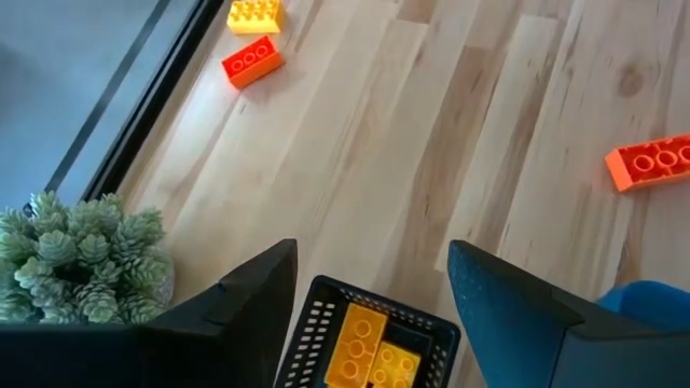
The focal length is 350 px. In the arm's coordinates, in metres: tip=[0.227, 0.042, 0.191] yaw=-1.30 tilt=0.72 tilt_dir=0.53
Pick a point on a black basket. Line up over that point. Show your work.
Black basket: pixel (423, 333)
Going straight down, the gripper lands at: (414, 297)
Gap right in the image ≈ 0.006 m
Gap up in the image ≈ -0.029 m
Image right, in the arm's axes = (cos(yaw), sin(yaw)) = (cos(-1.30), sin(-1.30)) = (0.267, -0.964)
Image up, in the arm's axes = (-sin(yaw), cos(yaw)) = (0.964, 0.267)
Move = gap right × image right + gap up × image up = 0.006 × (0.267, -0.964) + (-0.029) × (0.964, 0.267) = (-0.026, -0.014) m
Target = tip + move = (0.227, 0.042) + (-0.026, -0.014) = (0.201, 0.028) m
Length of the move = √((-0.026)² + (-0.014)²) = 0.030 m
Lined up before moving (within 0.02 m)? 0.030 ≥ 0.02, so no
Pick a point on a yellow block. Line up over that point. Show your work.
Yellow block: pixel (396, 364)
Going straight down, the gripper lands at: (414, 297)
Gap right in the image ≈ -0.016 m
Gap up in the image ≈ -0.051 m
Image right, in the arm's axes = (cos(yaw), sin(yaw)) = (cos(-1.30), sin(-1.30)) = (0.267, -0.964)
Image up, in the arm's axes = (-sin(yaw), cos(yaw)) = (0.964, 0.267)
Move = gap right × image right + gap up × image up = -0.016 × (0.267, -0.964) + (-0.051) × (0.964, 0.267) = (-0.053, 0.002) m
Target = tip + move = (0.227, 0.042) + (-0.053, 0.002) = (0.174, 0.044) m
Length of the move = √((-0.053)² + 0.002²) = 0.053 m
Lined up before moving (within 0.02 m)? 0.053 ≥ 0.02, so no
